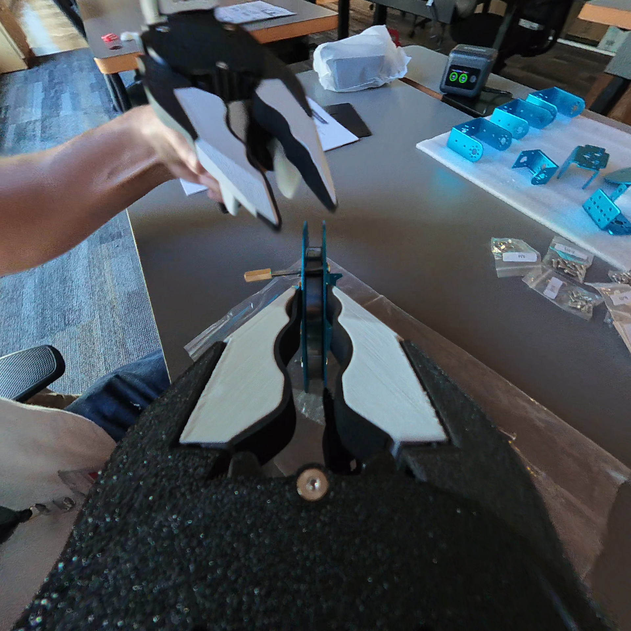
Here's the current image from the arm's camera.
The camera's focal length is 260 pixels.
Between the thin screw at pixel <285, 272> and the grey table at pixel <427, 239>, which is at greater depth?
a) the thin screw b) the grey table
b) the grey table

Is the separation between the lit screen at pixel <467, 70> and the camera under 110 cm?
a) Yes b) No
a) Yes

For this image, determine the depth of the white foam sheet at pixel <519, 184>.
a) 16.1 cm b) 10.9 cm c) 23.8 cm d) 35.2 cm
d) 35.2 cm

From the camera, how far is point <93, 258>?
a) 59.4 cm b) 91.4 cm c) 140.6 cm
c) 140.6 cm

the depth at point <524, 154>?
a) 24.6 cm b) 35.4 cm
b) 35.4 cm

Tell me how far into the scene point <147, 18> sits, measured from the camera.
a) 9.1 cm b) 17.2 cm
b) 17.2 cm

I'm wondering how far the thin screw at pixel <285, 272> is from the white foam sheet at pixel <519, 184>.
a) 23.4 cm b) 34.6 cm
b) 34.6 cm

